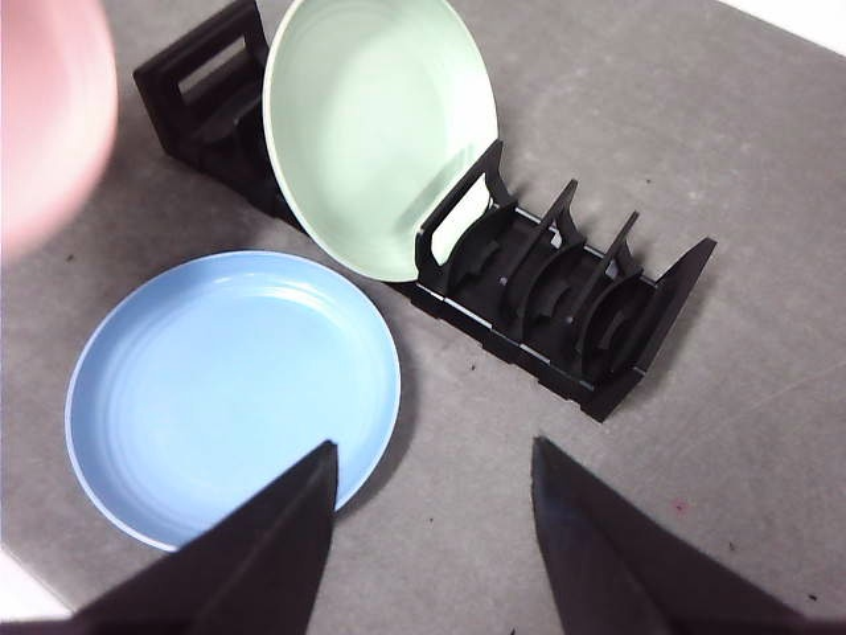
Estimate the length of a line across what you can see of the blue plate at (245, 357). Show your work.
Physical size: about 19.8 cm
Opposite edges: (66, 433), (395, 351)
Apparent size = sqrt((395 - 66)^2 + (433 - 351)^2) = 339 px
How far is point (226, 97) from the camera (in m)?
0.48
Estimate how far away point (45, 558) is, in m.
0.34
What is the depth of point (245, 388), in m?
0.39
